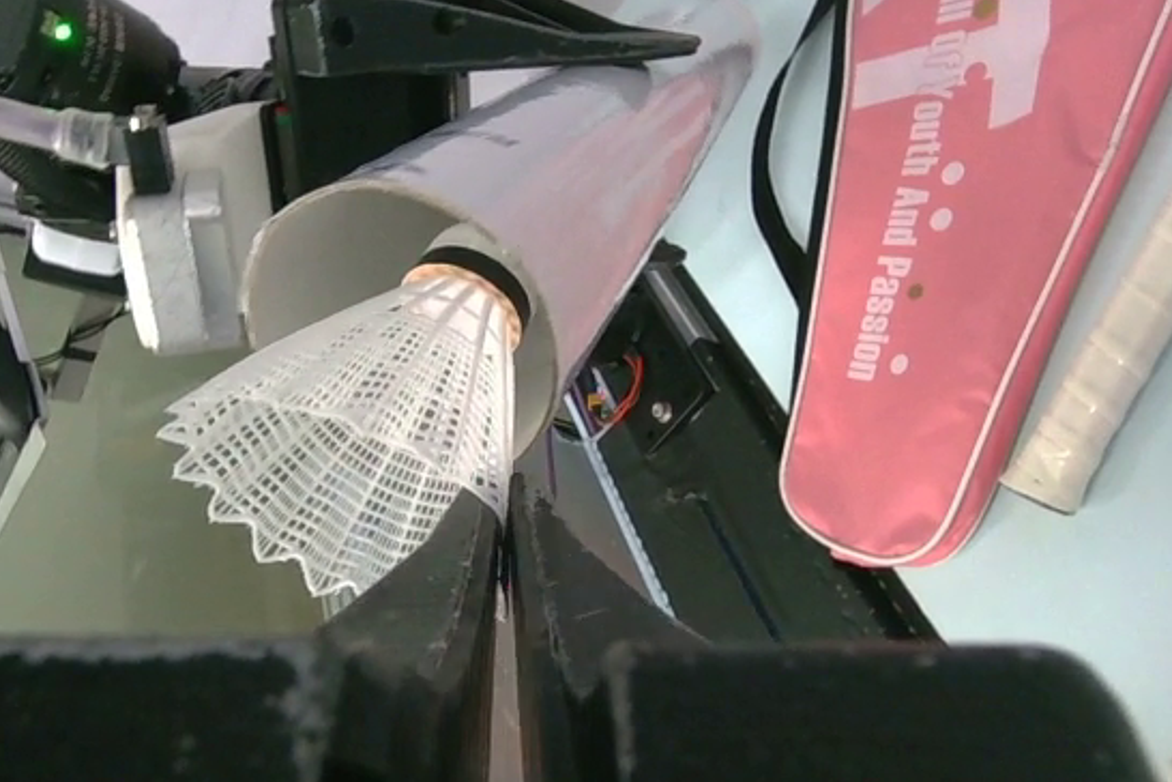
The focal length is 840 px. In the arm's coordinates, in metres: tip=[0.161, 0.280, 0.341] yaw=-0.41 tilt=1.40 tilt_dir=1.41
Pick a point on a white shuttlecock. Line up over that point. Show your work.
White shuttlecock: pixel (342, 437)
Where the gripper would land: (1160, 606)
Error right in the image ≈ -0.018 m
Error up in the image ≈ 0.009 m
Image right, in the arm's axes = (cos(yaw), sin(yaw)) = (cos(-0.41), sin(-0.41)) = (0.917, -0.399)
Image up, in the arm's axes = (-sin(yaw), cos(yaw)) = (0.399, 0.917)
Move = error right × image right + error up × image up = -0.018 × (0.917, -0.399) + 0.009 × (0.399, 0.917) = (-0.013, 0.015) m
Goal = tip + move = (0.161, 0.280) + (-0.013, 0.015) = (0.148, 0.295) m
Length of the move = √((-0.013)² + 0.015²) = 0.01985 m
Lined up already (within 0.02 m)? 0.01985 < 0.02, so yes
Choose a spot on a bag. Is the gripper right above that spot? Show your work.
Bag: pixel (1014, 18)
Where the gripper would land: (1160, 606)
Error right in the image ≈ 0.009 m, ignoring height (the point only appears left of the landing spot because of the viewpoint)
Error up in the image ≈ 0.283 m
Image right, in the arm's axes = (cos(yaw), sin(yaw)) = (cos(-0.41), sin(-0.41)) = (0.917, -0.399)
Image up, in the arm's axes = (-sin(yaw), cos(yaw)) = (0.399, 0.917)
Move = error right × image right + error up × image up = 0.009 × (0.917, -0.399) + 0.283 × (0.399, 0.917) = (0.121, 0.256) m
Goal = tip + move = (0.161, 0.280) + (0.121, 0.256) = (0.282, 0.536) m
Length of the move = √(0.121² + 0.256²) = 0.283 m
Lined up (within 0.02 m)? 0.283 ≥ 0.02, so no
